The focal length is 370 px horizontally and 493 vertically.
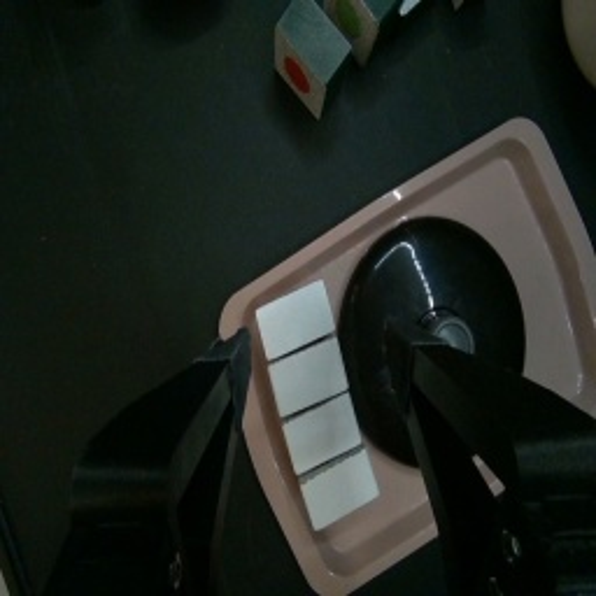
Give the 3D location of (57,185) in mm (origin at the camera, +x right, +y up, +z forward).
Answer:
(-150, 53, 226)

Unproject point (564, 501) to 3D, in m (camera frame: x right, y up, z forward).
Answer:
(0.052, -0.030, 0.071)

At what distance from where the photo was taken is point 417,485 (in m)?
0.221

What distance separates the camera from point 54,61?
9.06 inches

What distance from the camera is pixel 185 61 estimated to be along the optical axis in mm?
233

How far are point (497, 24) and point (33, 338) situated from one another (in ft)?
1.094

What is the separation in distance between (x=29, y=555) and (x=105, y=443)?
20.3 cm

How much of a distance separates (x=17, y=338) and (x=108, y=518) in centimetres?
20.3

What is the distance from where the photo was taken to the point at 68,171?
0.226m

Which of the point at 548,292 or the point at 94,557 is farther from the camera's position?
the point at 548,292

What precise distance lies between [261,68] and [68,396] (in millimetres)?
195

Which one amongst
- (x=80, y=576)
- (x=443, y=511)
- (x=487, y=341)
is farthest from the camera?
(x=487, y=341)

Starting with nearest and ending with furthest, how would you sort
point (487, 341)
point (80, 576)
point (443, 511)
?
point (80, 576), point (443, 511), point (487, 341)

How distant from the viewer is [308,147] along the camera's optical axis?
22.9 centimetres

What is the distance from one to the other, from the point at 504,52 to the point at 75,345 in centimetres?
30.9

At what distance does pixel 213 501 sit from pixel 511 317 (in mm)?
196

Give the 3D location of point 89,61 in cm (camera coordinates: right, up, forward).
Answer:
(-13.3, 11.4, 23.1)

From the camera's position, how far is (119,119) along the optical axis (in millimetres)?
229

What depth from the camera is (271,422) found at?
0.217 meters

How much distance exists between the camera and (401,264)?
0.218 metres

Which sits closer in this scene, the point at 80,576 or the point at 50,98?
the point at 80,576

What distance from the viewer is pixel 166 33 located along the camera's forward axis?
9.22 inches

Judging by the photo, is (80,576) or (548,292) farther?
(548,292)
